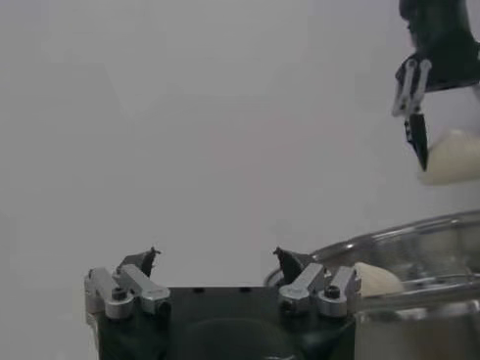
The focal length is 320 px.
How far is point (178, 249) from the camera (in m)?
0.62
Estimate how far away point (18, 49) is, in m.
0.61
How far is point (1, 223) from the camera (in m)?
0.57
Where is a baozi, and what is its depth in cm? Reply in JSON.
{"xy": [466, 157], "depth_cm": 30.8}
